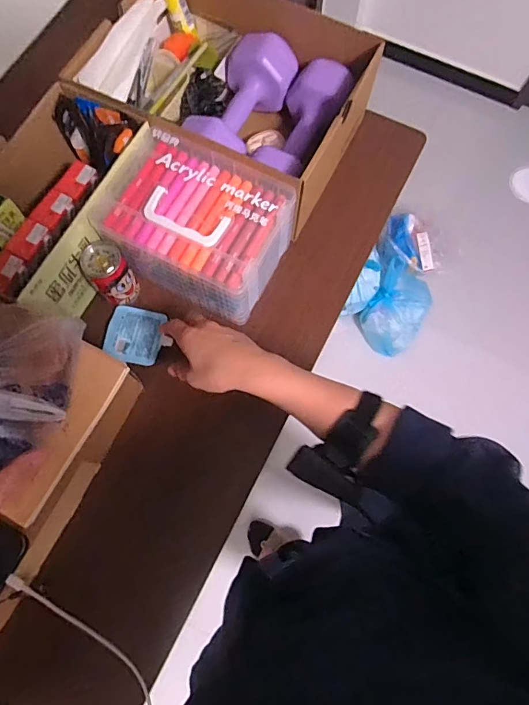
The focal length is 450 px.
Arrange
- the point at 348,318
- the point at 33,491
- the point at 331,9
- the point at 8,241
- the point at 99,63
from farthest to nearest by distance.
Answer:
the point at 331,9
the point at 348,318
the point at 99,63
the point at 8,241
the point at 33,491

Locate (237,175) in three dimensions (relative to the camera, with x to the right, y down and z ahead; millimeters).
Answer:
(-34, -223, 564)

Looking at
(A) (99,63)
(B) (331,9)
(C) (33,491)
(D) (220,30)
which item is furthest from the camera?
(B) (331,9)

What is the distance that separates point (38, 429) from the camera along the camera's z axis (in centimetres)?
46.4

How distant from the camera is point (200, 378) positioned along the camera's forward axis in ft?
1.52

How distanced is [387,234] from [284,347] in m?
0.96

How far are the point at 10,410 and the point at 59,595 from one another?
254 millimetres

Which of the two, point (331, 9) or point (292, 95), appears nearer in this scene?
point (292, 95)

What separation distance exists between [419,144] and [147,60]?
0.43 meters

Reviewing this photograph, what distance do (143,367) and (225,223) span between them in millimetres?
217

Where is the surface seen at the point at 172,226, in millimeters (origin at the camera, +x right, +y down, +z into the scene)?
(-108, -148, 524)

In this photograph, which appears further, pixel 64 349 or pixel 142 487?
pixel 142 487

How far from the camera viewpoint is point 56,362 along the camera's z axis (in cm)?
46.9

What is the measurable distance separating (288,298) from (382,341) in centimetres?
105.3

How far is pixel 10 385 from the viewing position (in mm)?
433

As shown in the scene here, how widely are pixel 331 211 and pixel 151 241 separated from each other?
28.7 cm

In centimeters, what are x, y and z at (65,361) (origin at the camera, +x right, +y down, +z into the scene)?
(-21.3, 1.0, 48.0)

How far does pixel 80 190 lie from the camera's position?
58.0cm

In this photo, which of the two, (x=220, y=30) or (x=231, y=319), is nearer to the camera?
(x=231, y=319)

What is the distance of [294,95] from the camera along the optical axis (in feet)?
2.14

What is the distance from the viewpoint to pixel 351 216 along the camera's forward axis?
680 millimetres

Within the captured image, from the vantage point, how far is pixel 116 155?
551mm

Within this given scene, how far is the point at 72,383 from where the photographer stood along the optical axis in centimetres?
48.7
